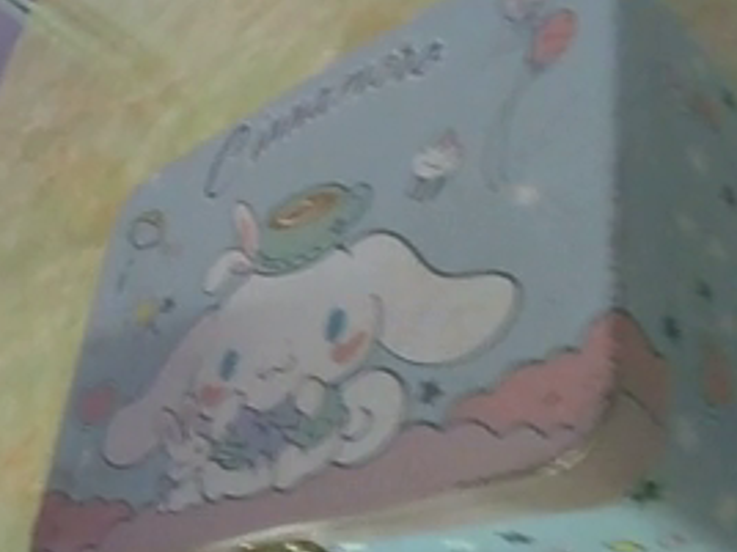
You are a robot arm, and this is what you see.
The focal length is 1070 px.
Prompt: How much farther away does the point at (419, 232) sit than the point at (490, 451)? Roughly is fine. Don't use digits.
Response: forty-three millimetres

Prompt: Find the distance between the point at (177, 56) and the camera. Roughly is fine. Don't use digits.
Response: five hundred sixty millimetres

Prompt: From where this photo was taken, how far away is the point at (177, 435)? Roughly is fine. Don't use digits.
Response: two hundred fifty-two millimetres

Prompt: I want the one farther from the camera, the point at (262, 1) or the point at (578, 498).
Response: the point at (262, 1)

